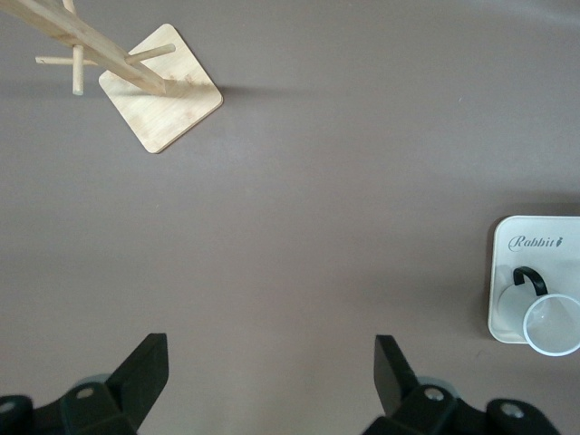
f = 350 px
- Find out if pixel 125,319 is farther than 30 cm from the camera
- yes
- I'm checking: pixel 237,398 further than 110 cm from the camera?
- no
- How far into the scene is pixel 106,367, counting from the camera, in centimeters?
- It's about 65.8 cm away.
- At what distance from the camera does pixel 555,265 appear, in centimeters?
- Maybe 59.0 cm.
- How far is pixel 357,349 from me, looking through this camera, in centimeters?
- Approximately 62.6 cm.
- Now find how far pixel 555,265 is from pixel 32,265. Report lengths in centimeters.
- Around 93.1 cm, point to point.
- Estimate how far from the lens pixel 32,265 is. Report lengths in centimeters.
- Somewhere near 64.6 cm.
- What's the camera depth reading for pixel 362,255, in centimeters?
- 61.0 cm or so.
